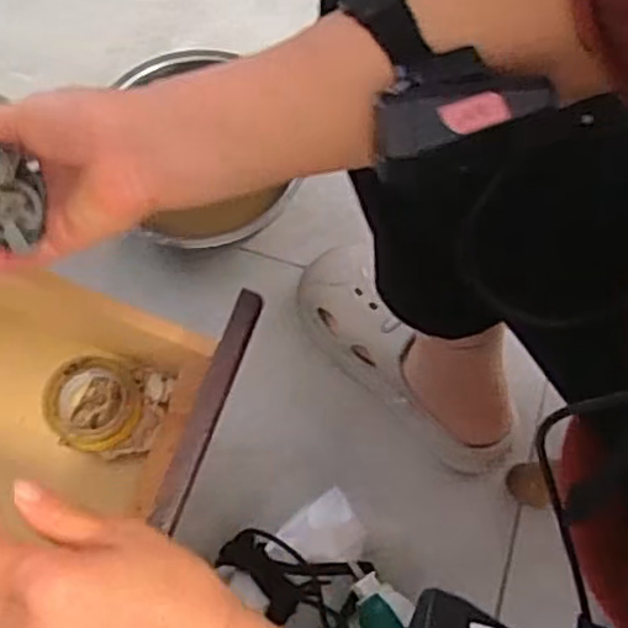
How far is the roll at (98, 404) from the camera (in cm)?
51.0
